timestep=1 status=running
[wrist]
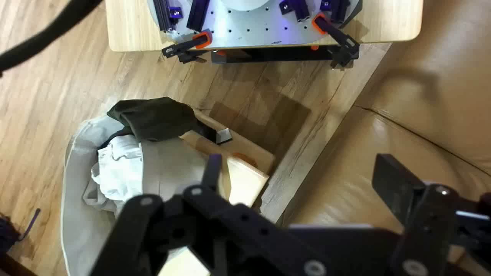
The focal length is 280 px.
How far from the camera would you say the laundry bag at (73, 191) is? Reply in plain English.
It's 78.5 cm away.
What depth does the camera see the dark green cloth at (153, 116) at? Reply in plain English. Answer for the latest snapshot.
Roughly 75.8 cm from the viewpoint.
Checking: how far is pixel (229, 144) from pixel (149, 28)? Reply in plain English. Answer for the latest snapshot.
About 74.1 cm, straight-line.
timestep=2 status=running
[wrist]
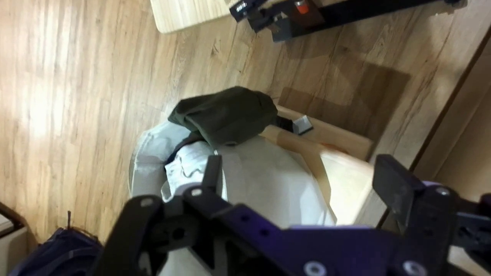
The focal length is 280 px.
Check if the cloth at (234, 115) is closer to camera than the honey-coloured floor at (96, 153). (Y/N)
Y
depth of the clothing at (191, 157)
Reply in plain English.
55.7 cm from the camera.
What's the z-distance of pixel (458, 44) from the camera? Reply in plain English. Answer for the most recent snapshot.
99.4 cm from the camera.
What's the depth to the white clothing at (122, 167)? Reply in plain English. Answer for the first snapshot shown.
Estimated at 73.7 cm.
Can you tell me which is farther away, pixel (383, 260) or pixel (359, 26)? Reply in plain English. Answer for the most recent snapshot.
It's pixel (359, 26).
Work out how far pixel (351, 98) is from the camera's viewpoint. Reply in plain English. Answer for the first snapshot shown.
Maybe 134.6 cm.
